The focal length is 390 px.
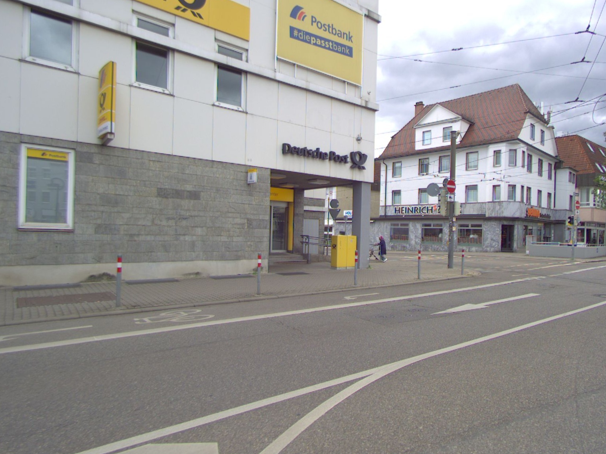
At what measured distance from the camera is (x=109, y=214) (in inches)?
412

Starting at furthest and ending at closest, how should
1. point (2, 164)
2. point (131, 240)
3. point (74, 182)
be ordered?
point (131, 240), point (74, 182), point (2, 164)

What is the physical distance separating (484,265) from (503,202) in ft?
55.4

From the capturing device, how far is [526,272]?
15.1 meters

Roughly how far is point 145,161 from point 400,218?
1325 inches

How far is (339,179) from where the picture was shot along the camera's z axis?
16.5 meters

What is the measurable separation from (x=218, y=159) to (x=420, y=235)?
31079 millimetres

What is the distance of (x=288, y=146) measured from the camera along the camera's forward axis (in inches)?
530

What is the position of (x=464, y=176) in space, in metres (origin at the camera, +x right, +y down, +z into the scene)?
(15.22, -4.59, 36.10)

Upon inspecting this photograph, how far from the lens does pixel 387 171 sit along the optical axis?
42.9 metres

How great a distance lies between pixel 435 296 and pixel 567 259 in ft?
62.1

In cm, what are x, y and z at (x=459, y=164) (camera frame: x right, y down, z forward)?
(1485, -571, 3643)

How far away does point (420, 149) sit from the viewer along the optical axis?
39285 mm

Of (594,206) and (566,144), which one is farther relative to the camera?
(566,144)

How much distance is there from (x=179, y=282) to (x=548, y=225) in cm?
4137

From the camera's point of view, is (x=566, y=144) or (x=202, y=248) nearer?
(x=202, y=248)

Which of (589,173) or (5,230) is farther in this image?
(589,173)

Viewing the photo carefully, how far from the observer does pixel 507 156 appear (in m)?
38.8

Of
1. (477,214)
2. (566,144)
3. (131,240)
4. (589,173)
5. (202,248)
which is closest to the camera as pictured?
(131,240)

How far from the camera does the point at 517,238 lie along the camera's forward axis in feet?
112

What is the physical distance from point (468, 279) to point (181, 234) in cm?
928

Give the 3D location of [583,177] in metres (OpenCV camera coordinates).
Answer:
(33.45, -5.75, 45.01)

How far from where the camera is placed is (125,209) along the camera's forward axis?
10651 mm
